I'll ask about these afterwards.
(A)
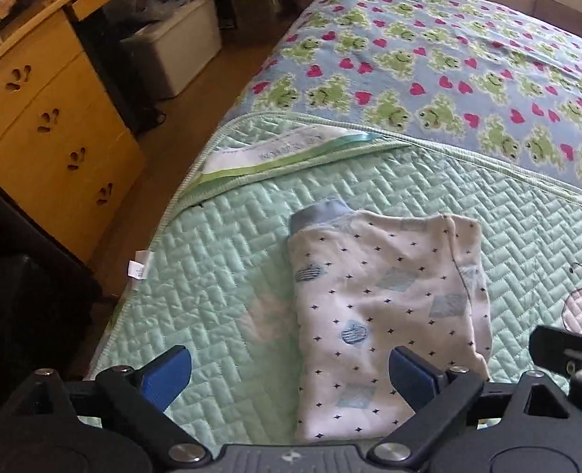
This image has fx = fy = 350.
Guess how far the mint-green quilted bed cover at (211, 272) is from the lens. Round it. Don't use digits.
Fourteen inches.
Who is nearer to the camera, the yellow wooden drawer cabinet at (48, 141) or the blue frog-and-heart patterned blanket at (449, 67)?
The blue frog-and-heart patterned blanket.
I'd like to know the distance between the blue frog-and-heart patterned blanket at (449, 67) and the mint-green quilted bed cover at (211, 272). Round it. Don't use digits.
Twenty-one inches.
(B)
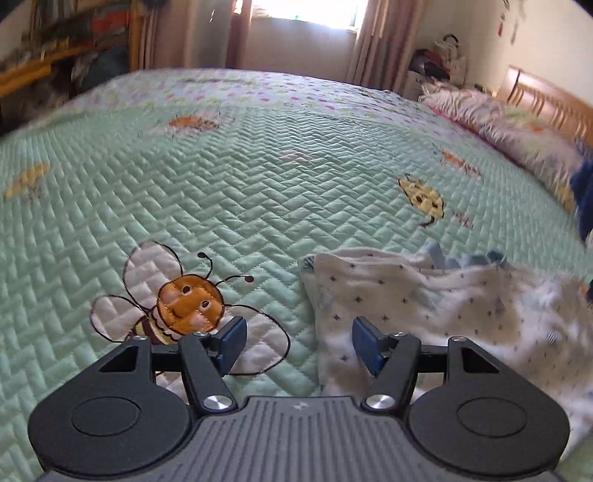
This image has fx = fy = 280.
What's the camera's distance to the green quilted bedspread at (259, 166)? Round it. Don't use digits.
Thirteen inches.
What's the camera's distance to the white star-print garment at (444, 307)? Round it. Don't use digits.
Eight inches.
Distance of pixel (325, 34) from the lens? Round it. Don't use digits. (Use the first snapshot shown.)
Twenty-four inches.
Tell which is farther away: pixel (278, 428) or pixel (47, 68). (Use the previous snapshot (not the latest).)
Pixel (47, 68).
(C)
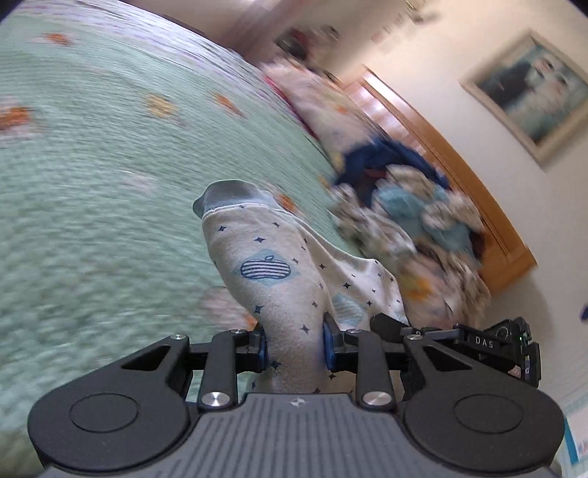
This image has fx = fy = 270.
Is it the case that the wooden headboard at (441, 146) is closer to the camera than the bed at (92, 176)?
No.
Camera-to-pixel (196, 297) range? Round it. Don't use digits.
Twelve inches.
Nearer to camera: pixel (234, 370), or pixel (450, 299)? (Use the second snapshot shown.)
Pixel (234, 370).
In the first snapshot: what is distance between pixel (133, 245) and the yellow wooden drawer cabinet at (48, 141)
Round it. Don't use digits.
Seventeen inches.
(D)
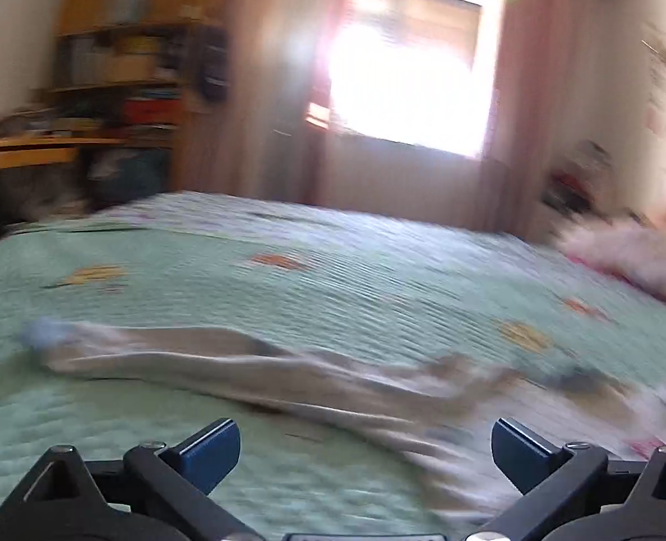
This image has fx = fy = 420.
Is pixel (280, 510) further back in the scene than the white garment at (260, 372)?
No.
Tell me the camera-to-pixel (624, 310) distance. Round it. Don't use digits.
Thirty-one inches.
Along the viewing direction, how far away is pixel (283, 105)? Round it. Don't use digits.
Eighty-nine inches.
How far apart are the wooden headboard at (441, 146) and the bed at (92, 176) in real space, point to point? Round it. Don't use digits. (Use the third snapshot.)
Sixty-two inches.
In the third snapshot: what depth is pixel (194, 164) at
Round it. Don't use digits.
Eighteen inches.
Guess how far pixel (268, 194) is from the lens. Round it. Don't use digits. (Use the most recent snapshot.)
Ninety-two inches.
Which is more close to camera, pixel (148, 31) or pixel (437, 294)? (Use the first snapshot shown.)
Pixel (437, 294).
